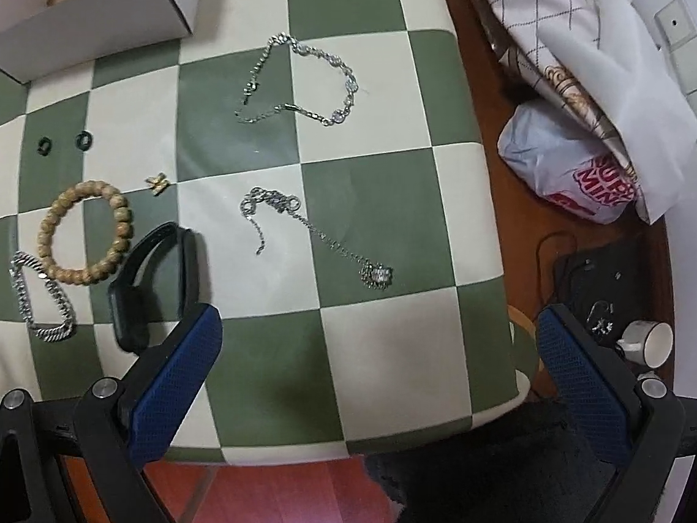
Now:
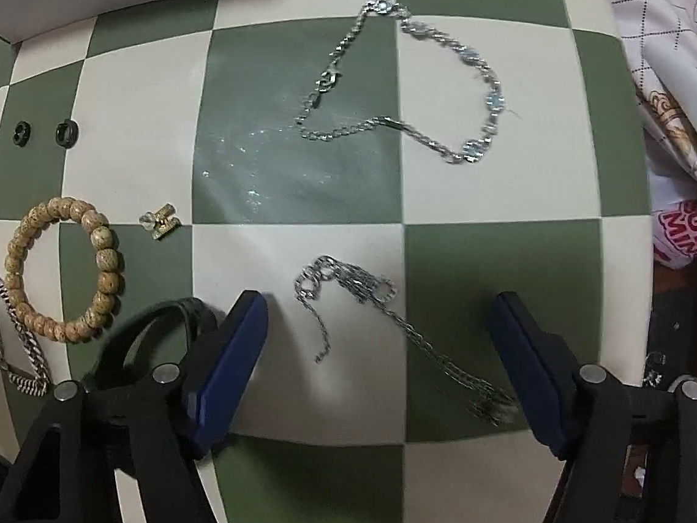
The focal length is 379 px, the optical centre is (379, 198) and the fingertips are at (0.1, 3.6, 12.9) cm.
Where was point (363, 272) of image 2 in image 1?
[279, 193]
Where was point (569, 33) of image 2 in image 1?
[406, 34]
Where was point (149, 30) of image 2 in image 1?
[135, 68]
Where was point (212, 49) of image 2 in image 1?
[180, 76]
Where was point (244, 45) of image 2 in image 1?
[199, 72]
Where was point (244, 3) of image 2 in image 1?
[197, 46]
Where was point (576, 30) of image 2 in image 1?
[411, 31]
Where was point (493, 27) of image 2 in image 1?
[352, 40]
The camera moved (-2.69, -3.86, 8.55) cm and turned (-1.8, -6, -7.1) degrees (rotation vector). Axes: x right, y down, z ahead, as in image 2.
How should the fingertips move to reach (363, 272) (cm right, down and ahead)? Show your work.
Match in image 1: (279, 193)
Lens distortion: small
Corrected for the turn = (279, 193) rotated by (1.8, 6, 7.1) degrees = (322, 172)
Disparity in y = 172 − 272 = -100 px
Pixels from centre = 172 − 198 = -26 px
Depth = (focal length × move down − pixels from centre × move ahead) ÷ disparity = (379 × (-3.86) − (-26) × 8.55) ÷ (-100) = (-1462.94 − (-222.3)) ÷ (-100) = -1240.64 ÷ (-100) = 12.4 cm
Right of the camera = (x − centre x) × depth ÷ focal length = (363 − 379) × 12.4 ÷ 379 = -0.5 cm
Down from the camera = (y − centre y) × depth ÷ focal length = (272 − 198) × 12.4 ÷ 379 = 2.4 cm
Offset = (right, down, depth) − fingertips = (-0.5, 2.4, 12.4) − (0.1, 3.6, 12.9) = (-0.6, -1.2, -0.5) cm
Between the fingers? maybe
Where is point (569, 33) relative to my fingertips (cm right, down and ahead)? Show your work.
Match in image 1: (406, 34)
Lens distortion: too large to triangulate
Depth ≈ 13.6 cm
Right of the camera ≈ 8.2 cm
Down from the camera ≈ -7.1 cm
Offset = (right, down, depth) − fingertips = (8.2, -7.1, 13.6) − (0.1, 3.6, 12.9) = (8.1, -10.7, 0.7) cm
Between the fingers? no
